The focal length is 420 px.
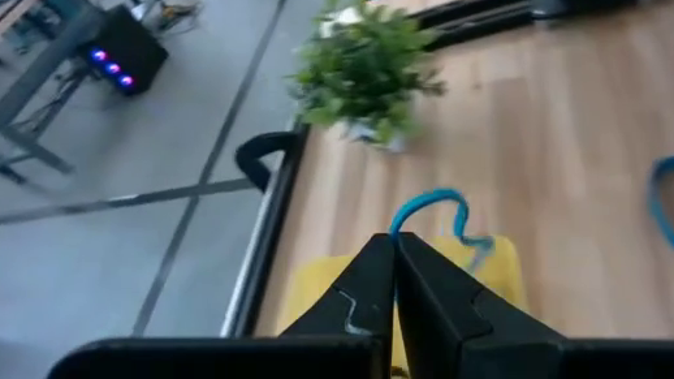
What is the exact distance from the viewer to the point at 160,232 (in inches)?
89.84

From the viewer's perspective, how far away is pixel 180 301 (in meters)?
1.909

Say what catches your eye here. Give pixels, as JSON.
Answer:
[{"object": "blue band", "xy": [461, 212]}]

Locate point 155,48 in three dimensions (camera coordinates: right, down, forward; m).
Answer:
(-1.497, -1.164, 3.546)

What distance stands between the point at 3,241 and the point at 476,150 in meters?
3.637

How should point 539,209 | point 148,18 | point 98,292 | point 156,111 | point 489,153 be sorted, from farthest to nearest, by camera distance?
point 148,18, point 156,111, point 98,292, point 489,153, point 539,209

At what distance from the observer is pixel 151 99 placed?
3.346 meters

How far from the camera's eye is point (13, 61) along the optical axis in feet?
11.100

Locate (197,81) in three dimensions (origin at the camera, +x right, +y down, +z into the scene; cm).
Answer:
(-103.1, -80.1, 317.0)

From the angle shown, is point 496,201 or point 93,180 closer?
point 496,201

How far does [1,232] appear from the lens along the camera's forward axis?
3185 millimetres

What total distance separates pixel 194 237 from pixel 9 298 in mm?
1377

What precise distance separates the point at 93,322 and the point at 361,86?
221.5cm

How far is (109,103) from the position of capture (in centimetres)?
369.1

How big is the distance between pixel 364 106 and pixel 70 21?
4002 millimetres

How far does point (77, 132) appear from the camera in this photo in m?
3.634

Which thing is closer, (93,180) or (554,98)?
(554,98)

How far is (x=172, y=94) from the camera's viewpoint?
3.219 m
